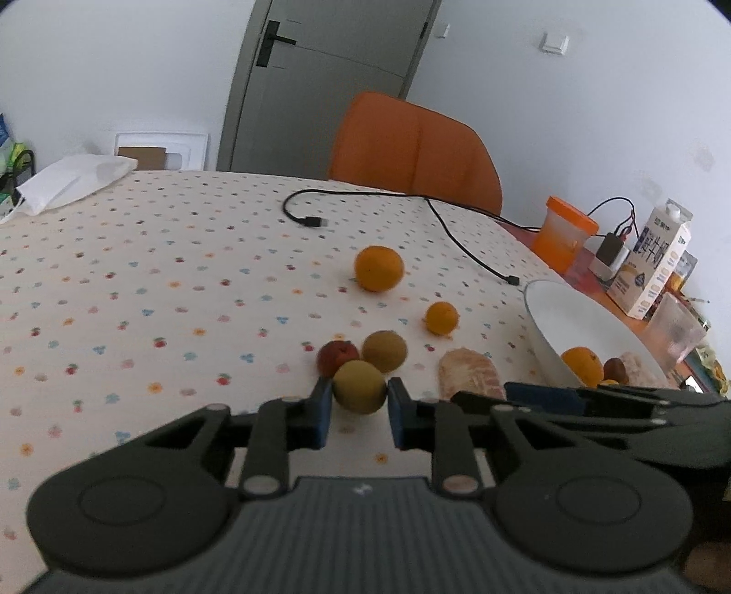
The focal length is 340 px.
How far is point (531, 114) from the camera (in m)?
0.945
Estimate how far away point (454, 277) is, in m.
0.342
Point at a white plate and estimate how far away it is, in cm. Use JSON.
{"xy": [567, 318], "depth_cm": 31.9}
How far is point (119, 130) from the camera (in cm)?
109.9
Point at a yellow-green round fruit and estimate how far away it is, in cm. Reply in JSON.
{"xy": [359, 386], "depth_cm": 14.7}
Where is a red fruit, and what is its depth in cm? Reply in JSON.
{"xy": [336, 353], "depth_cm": 18.2}
